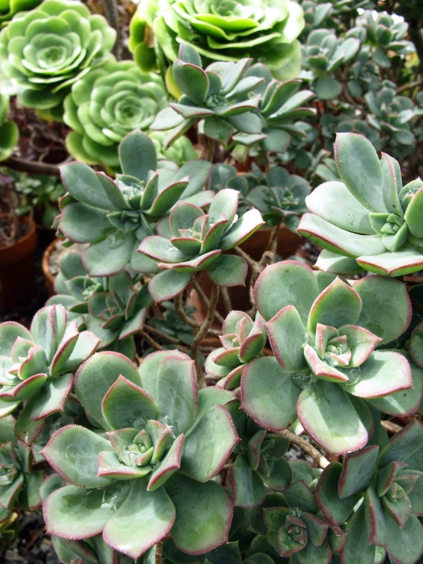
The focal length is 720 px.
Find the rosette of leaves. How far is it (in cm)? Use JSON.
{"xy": [143, 457], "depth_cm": 41.1}
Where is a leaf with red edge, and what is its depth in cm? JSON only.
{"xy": [82, 509], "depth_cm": 41.5}
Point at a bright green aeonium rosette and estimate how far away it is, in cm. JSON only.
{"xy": [111, 110], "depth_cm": 69.7}
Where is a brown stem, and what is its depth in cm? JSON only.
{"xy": [204, 332], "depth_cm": 52.6}
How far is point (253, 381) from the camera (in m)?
0.399
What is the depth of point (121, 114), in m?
0.698
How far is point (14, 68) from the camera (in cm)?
70.1
